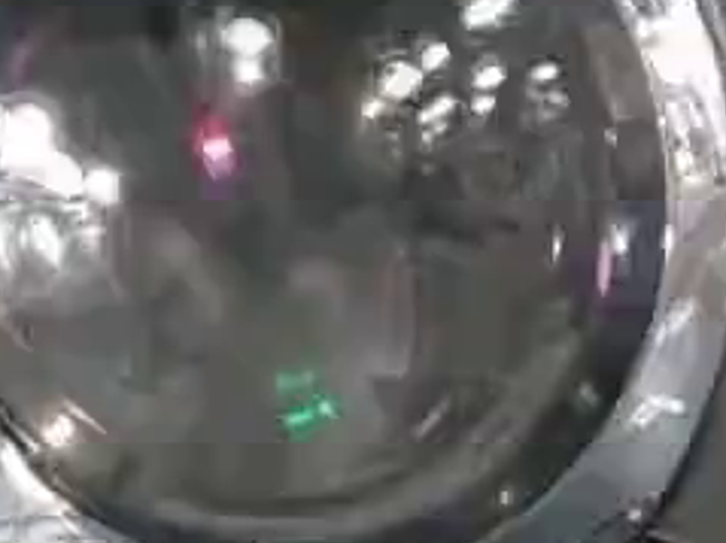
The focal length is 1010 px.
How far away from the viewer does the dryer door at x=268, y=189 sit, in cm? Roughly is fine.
60
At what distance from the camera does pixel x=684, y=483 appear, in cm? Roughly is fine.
66
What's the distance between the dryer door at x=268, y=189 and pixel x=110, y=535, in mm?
214
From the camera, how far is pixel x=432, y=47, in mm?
628
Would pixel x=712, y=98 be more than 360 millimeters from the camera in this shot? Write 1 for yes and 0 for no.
1
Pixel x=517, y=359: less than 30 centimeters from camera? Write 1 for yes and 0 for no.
0
